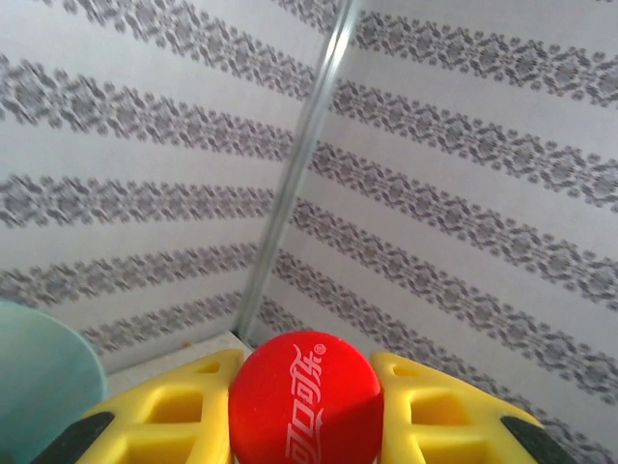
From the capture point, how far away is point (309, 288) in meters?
0.88

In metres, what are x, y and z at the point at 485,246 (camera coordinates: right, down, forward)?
(0.318, 0.019, 0.658)

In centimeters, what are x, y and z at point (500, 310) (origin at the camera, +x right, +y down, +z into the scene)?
(34.2, 13.0, 65.1)

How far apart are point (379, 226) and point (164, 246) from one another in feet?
1.37

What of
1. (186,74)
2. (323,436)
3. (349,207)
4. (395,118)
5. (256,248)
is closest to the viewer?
(323,436)

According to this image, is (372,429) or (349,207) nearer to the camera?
(372,429)

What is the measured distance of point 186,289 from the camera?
0.79 metres

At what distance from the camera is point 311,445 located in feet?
0.23

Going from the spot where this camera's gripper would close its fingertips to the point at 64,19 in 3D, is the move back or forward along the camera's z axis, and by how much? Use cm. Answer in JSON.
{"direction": "forward", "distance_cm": 33.6}

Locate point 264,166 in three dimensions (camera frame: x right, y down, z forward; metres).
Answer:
(-0.081, -0.145, 0.806)

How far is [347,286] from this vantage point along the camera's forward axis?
32.32 inches

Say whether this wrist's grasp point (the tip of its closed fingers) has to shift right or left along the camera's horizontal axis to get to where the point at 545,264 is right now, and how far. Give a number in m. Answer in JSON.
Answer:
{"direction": "right", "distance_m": 0.391}

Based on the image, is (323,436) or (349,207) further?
(349,207)

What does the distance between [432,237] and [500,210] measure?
12.6 cm

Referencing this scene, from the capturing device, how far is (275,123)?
77.3 centimetres

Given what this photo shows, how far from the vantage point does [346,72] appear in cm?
78.2

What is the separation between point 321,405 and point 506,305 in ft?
2.22

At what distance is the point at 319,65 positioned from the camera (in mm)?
787

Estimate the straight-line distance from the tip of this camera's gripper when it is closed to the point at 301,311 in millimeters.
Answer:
815

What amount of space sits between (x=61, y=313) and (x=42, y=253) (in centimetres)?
11.6

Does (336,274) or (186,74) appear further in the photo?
(336,274)

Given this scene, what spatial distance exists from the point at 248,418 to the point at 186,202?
65.5 centimetres

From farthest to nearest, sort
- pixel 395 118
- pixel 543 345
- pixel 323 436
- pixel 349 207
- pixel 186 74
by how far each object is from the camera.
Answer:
pixel 349 207
pixel 395 118
pixel 543 345
pixel 186 74
pixel 323 436

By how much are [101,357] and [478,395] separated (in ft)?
2.50

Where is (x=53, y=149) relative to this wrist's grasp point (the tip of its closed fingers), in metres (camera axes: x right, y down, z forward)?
(-0.318, -0.143, 0.385)

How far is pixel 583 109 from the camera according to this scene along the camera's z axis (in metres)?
0.56

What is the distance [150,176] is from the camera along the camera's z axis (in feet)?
1.99
